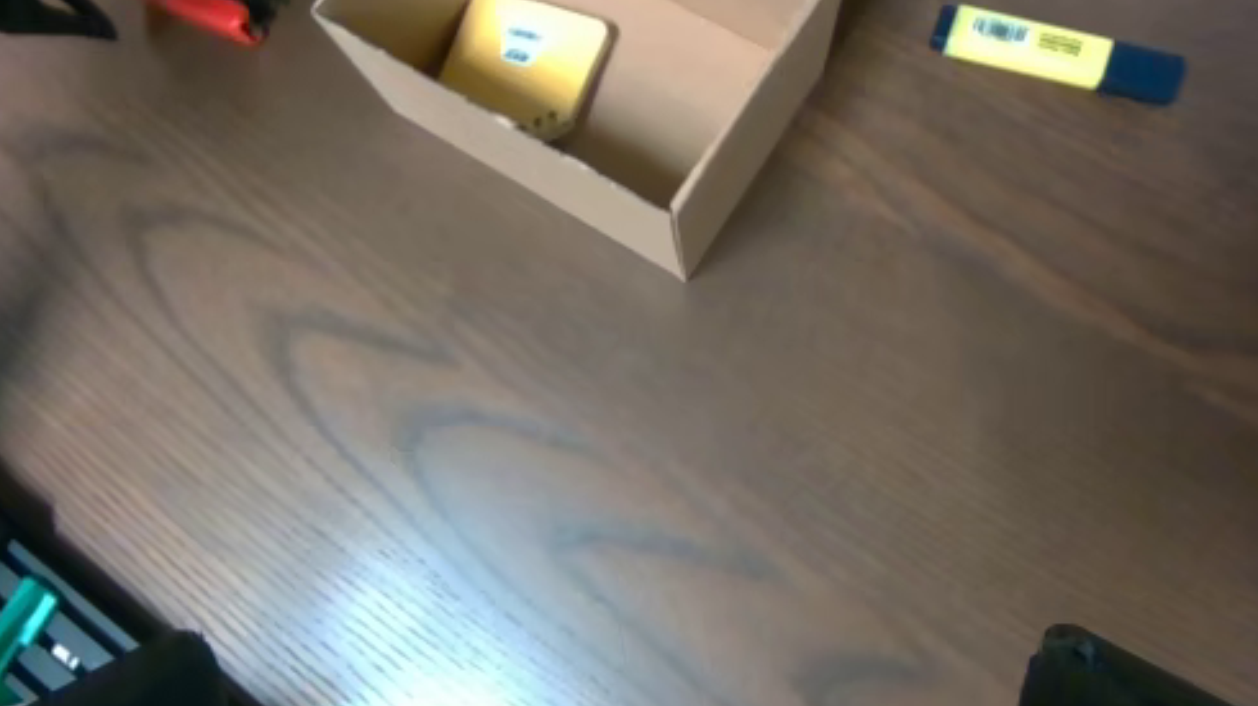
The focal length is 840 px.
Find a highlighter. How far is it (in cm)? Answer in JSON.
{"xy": [1056, 52], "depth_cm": 40.4}
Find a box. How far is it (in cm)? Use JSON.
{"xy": [717, 1], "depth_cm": 42.2}
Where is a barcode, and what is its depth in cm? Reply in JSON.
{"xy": [997, 32], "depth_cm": 41.0}
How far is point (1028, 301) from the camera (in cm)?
40.3
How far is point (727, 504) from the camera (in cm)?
40.9
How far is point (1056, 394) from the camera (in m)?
0.395
